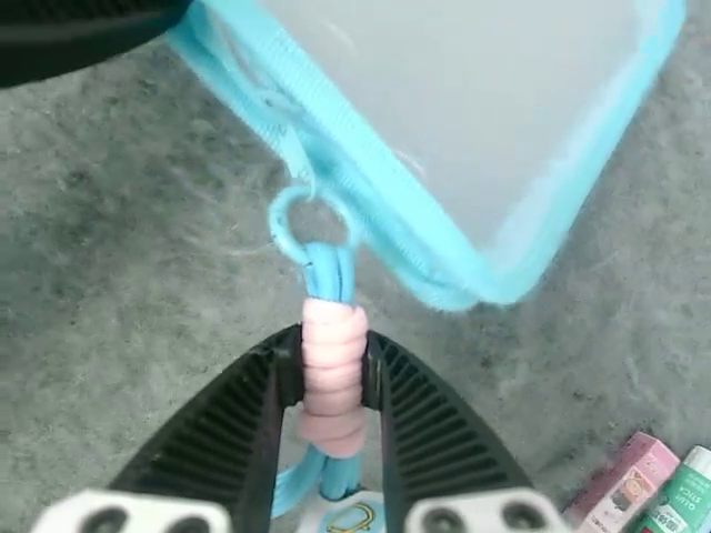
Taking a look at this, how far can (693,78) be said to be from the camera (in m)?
0.264

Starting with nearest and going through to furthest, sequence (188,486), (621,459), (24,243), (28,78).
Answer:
(188,486), (28,78), (24,243), (621,459)

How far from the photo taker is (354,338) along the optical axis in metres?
0.128

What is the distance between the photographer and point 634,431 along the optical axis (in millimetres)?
250

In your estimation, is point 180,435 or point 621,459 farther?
point 621,459

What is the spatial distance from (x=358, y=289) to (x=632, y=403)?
14.9cm

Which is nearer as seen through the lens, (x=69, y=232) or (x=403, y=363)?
(x=403, y=363)

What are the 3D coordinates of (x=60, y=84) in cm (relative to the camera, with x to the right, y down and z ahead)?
(-12.8, -7.6, 21.0)

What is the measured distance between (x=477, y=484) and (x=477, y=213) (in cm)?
15.7

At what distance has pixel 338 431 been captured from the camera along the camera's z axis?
12.9 centimetres

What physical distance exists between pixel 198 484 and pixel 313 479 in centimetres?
6.8

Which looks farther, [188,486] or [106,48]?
[106,48]

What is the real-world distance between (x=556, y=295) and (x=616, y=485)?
0.091 metres

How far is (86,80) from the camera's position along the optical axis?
0.211 m

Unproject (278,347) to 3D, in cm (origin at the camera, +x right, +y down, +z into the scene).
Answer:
(-2.1, 1.9, 12.2)

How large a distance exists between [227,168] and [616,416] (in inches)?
8.67

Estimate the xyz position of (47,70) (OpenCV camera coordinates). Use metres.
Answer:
(-0.074, -0.046, 0.116)

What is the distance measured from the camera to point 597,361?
24.7 centimetres

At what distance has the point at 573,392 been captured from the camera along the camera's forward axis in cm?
24.5

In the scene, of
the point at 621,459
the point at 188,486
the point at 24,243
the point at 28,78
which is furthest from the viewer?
the point at 621,459

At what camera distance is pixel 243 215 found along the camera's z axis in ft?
0.725

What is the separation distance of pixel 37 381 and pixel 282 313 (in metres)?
0.105

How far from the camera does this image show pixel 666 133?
25.7cm
